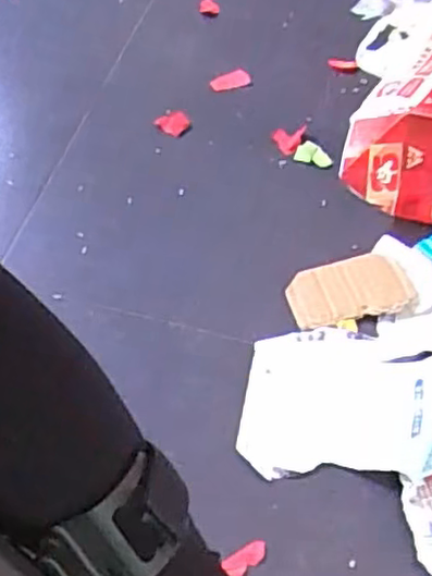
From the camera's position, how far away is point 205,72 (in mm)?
810

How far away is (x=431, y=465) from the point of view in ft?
1.69

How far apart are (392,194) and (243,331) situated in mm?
181

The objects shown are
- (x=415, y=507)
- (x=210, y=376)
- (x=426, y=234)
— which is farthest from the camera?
(x=426, y=234)

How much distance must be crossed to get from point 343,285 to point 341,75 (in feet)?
0.93

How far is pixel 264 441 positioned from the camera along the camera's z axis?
529 millimetres

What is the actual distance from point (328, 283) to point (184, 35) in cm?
41.0

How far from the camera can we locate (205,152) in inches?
28.54

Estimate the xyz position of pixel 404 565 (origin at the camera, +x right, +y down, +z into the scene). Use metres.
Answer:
(0.121, 0.179, 0.477)

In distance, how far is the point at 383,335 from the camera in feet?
1.92

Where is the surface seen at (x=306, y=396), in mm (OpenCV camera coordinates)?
(67, 82, 547)

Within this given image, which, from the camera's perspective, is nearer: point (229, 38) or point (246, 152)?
point (246, 152)

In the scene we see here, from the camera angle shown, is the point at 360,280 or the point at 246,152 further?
the point at 246,152

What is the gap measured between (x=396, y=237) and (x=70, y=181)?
312 millimetres

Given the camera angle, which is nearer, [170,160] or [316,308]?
[316,308]

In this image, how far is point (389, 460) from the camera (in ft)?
1.67

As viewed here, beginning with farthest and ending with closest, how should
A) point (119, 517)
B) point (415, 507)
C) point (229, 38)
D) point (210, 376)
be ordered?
point (229, 38)
point (210, 376)
point (415, 507)
point (119, 517)

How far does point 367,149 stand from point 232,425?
0.26 meters

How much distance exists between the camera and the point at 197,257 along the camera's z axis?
64.7cm

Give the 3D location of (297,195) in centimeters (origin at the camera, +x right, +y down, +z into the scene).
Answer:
(7.6, -8.8, 68.3)

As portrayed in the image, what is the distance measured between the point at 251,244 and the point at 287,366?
13.7 cm

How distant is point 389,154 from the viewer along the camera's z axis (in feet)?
2.01

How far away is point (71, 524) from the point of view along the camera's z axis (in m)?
0.25
